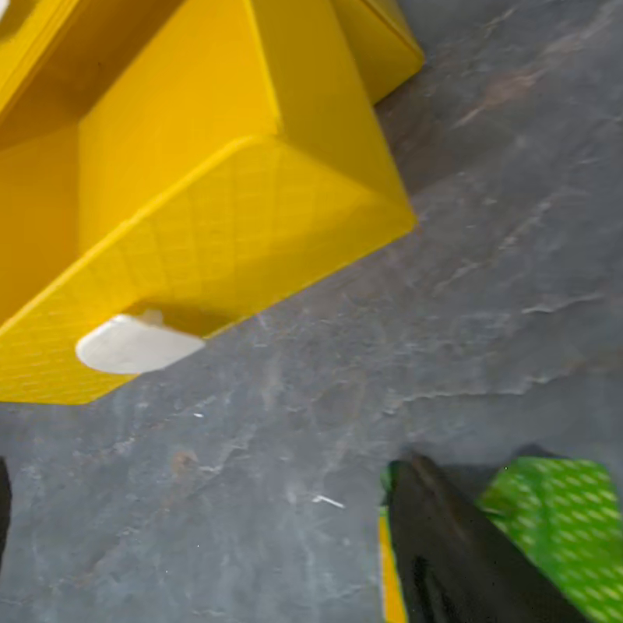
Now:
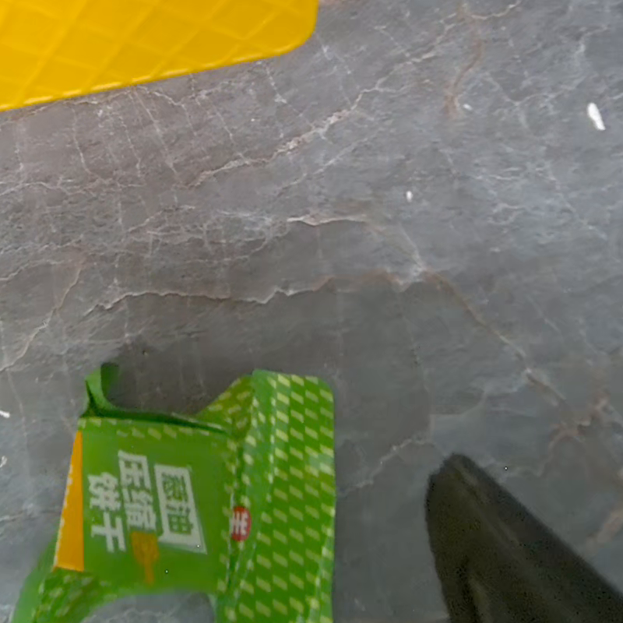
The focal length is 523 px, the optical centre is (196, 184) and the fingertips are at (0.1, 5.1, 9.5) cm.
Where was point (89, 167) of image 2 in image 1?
[351, 300]
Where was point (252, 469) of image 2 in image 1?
[535, 549]
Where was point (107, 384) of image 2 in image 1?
[396, 479]
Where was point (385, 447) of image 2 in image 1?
out of view
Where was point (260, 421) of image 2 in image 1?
[534, 505]
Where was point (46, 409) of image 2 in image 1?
[366, 500]
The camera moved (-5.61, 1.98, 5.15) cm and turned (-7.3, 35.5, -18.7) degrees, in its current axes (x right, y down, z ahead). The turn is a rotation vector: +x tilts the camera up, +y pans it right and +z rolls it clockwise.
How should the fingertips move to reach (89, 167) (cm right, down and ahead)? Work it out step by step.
Same point in image 1: (351, 300)
Lens distortion: small
Corrected for the turn = (351, 300) rotated by (7.3, -35.5, 18.7) degrees = (-14, 222)
Parallax in x = -14 - 89 = -103 px
Pixels from centre = -14 - 196 = -210 px
Depth = (focal length * move right - pixels from centre * move ahead) / parallax = (523 * (-5.61) - (-210) * 5.15) / (-103) = (-2934.03 - (-1081.5)) / (-103) = -1852.53 / (-103) = 18.0 cm
Right of the camera = (x - centre x) * depth / focal length = (89 - 196) * 18.0 / 523 = -3.7 cm
Down from the camera = (y - centre y) * depth / focal length = (167 - 184) * 18.0 / 523 = -0.6 cm
From the fingertips = (right, down, depth) - fingertips = (-3.7, -0.6, 18.0) - (0.1, 5.1, 9.5) = (-3.8, -5.7, 8.5) cm
Between the fingers? no
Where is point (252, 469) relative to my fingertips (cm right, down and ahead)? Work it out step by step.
Same point in image 1: (535, 549)
Lens distortion: small
Corrected for the turn = (535, 549) rotated by (7.3, -35.5, 18.7) degrees = (71, 450)
Parallax in x = 71 - 252 = -181 px
Pixels from centre = 71 - 196 = -125 px
Depth = (focal length * move right - pixels from centre * move ahead) / parallax = (523 * (-5.61) - (-125) * 5.15) / (-181) = (-2934.03 - (-643.75)) / (-181) = -2290.28 / (-181) = 12.7 cm
Right of the camera ≈ 1.4 cm
Down from the camera ≈ 6.5 cm
From the fingertips = (right, down, depth) - fingertips = (1.4, 6.5, 12.7) - (0.1, 5.1, 9.5) = (1.3, 1.4, 3.2) cm
Between the fingers? no
